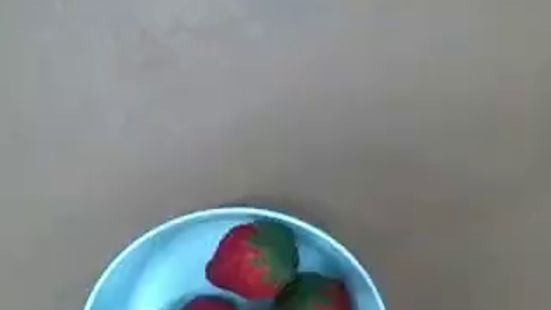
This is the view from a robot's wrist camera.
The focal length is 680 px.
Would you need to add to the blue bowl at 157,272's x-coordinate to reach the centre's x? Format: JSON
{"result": "yes"}
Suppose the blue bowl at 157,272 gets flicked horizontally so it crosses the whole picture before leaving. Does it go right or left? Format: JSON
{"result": "right"}
